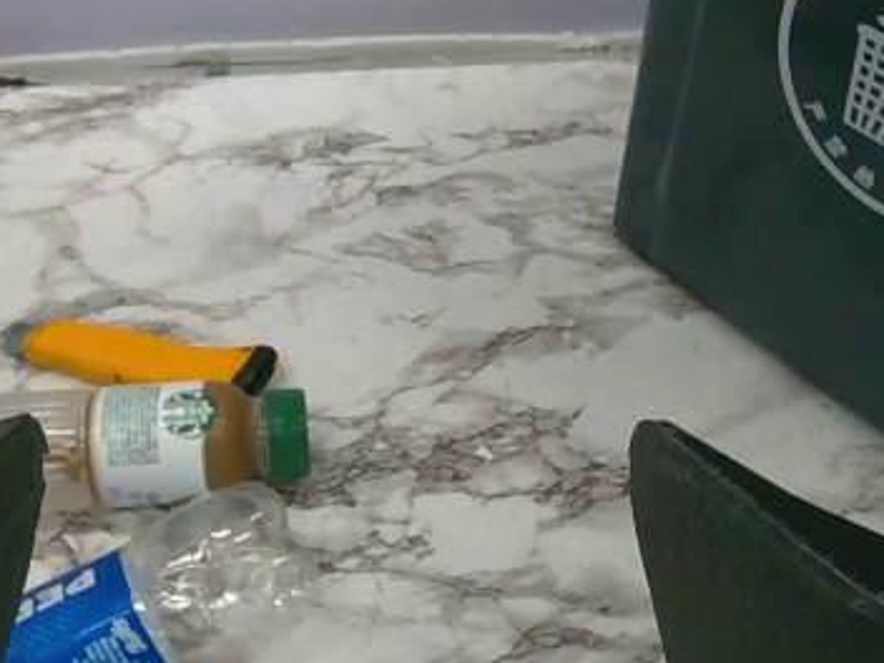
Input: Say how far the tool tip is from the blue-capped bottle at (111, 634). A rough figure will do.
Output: 24cm
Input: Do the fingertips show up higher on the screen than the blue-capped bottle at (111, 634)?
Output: yes
